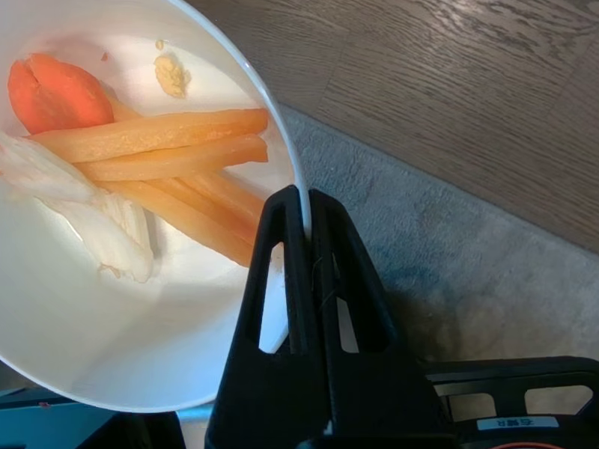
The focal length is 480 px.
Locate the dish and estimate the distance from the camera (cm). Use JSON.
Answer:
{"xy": [31, 263], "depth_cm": 15.4}

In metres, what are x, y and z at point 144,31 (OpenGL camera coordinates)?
(-0.044, 0.055, -0.133)

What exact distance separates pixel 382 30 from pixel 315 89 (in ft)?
0.415

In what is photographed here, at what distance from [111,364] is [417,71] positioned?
66.2cm

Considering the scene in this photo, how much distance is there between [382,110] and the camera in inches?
28.80

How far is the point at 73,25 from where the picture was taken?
12.7 cm

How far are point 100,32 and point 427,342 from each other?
77.8cm

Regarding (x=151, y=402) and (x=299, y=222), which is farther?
(x=151, y=402)

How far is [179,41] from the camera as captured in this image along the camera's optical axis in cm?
13.5

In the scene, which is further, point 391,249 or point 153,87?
point 391,249

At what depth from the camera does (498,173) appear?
727 millimetres

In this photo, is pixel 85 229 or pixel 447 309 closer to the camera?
pixel 85 229

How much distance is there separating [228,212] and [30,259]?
0.070 metres

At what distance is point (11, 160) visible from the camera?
137 millimetres

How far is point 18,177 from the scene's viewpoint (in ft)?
0.460

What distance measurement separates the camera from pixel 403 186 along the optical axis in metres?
0.756

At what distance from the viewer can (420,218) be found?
0.766m

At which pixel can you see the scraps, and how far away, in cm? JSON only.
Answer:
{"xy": [143, 167], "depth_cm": 13.9}

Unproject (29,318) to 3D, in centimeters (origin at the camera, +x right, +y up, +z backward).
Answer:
(-8.5, -3.0, -14.6)
